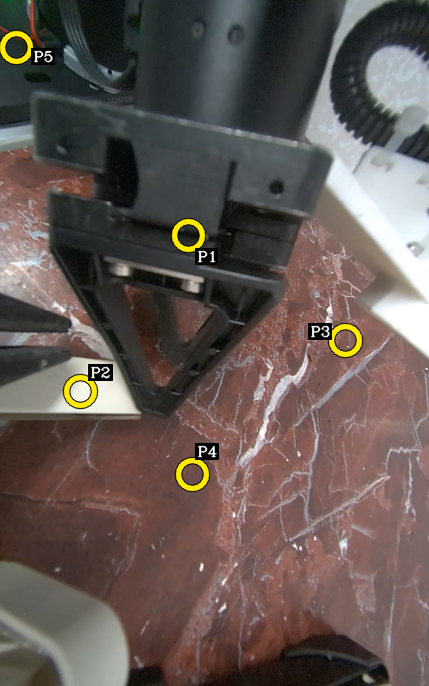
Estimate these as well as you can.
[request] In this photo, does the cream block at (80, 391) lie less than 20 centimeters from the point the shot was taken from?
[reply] Yep.
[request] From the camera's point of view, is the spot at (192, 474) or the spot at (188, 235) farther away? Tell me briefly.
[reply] The spot at (192, 474), by depth.
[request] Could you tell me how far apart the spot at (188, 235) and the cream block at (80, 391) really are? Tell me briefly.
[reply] Around 7.9 centimeters, point to point.
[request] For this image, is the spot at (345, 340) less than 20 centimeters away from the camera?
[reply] Nope.
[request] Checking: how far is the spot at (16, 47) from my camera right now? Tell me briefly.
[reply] Depth: 14.5 centimeters.
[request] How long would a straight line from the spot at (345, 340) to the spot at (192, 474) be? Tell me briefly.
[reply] Straight line: 20.8 centimeters.
